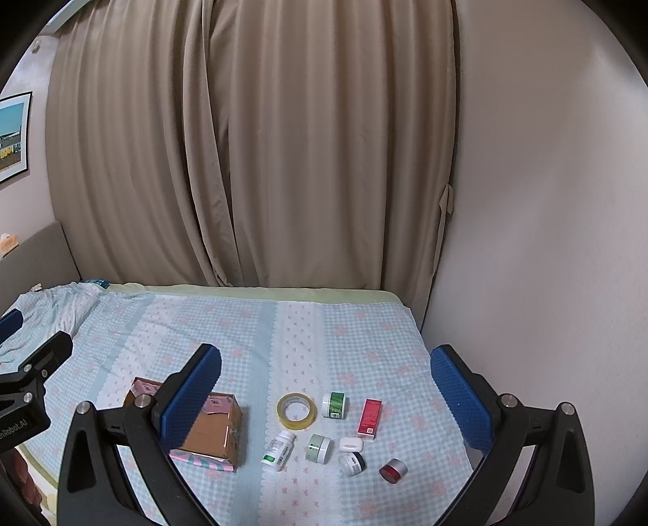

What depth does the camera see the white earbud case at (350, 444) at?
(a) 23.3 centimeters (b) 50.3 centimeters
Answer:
b
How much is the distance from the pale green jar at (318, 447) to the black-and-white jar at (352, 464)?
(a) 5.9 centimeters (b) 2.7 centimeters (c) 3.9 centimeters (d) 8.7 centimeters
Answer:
d
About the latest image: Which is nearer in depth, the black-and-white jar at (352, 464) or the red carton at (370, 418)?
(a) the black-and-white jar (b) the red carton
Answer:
a
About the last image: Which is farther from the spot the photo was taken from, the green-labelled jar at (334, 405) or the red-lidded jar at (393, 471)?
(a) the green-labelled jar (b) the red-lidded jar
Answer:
a
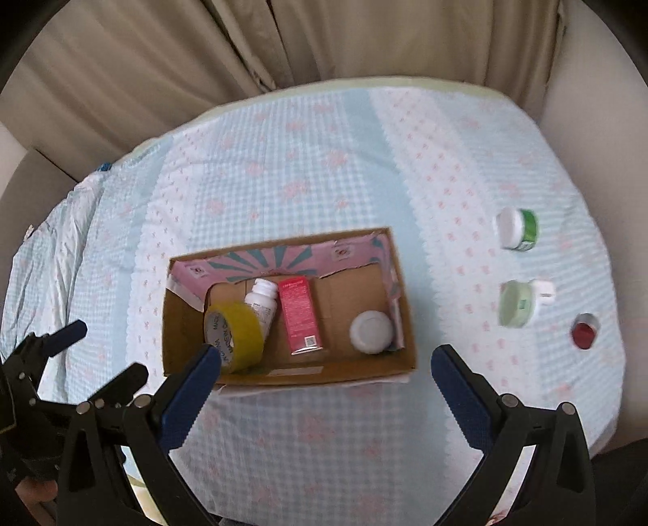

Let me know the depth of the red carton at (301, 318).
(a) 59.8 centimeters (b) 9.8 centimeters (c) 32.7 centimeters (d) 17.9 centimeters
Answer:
c
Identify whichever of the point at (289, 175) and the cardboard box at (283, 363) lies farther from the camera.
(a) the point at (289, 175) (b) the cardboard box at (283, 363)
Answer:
a
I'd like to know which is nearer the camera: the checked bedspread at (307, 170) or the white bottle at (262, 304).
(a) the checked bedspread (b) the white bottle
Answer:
b
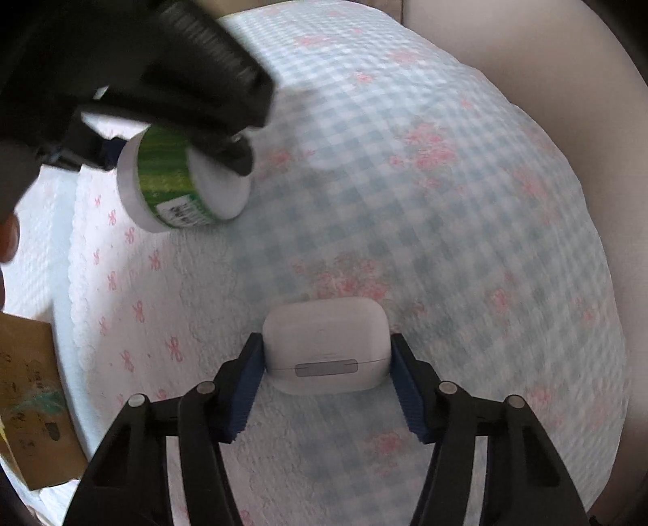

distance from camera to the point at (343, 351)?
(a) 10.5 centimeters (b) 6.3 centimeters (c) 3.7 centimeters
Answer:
a
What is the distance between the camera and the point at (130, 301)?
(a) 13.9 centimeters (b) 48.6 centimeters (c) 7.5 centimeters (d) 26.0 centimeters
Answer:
a
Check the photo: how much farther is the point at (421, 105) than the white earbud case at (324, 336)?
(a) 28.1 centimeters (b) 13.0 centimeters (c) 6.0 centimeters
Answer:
c
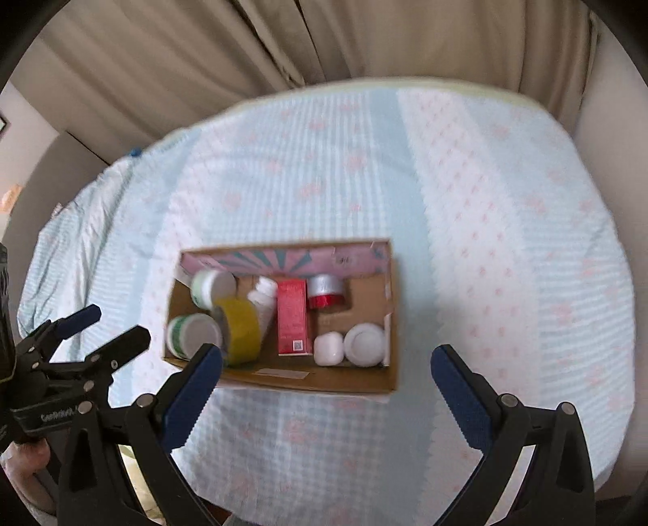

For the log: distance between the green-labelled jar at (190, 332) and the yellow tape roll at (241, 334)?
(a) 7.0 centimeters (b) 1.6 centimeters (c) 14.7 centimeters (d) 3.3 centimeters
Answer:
a
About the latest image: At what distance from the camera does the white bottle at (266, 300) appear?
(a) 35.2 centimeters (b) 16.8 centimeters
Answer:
a
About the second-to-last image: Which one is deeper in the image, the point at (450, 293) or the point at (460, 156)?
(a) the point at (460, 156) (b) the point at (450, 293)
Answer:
a
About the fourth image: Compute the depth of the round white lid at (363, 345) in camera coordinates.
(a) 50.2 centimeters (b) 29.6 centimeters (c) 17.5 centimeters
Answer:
b
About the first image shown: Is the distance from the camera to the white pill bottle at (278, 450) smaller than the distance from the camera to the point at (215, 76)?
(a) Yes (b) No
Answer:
a
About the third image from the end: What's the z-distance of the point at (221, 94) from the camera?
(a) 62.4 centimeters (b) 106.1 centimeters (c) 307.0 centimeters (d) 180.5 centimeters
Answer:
a
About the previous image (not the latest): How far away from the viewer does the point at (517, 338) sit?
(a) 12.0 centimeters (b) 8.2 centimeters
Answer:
a
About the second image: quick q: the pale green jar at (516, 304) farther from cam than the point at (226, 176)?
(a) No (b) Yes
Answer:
a
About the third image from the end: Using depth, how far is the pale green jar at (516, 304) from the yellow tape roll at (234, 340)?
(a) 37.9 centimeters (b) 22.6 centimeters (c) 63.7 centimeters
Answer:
a
